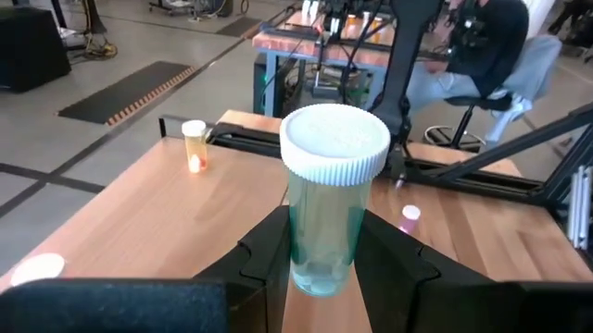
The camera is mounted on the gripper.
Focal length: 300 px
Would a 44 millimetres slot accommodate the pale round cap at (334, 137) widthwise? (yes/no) yes
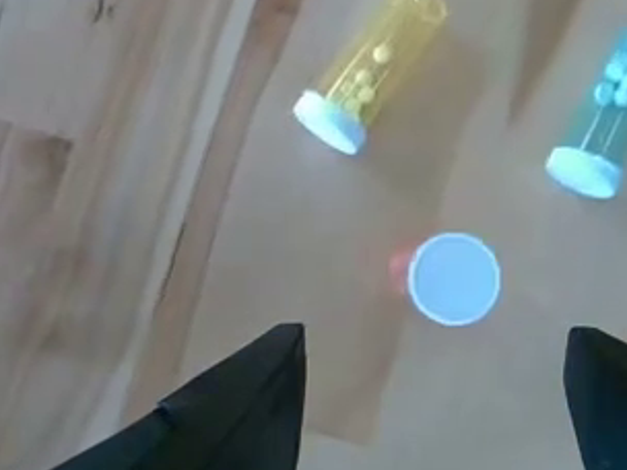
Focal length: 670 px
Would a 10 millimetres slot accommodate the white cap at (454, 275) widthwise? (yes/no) no
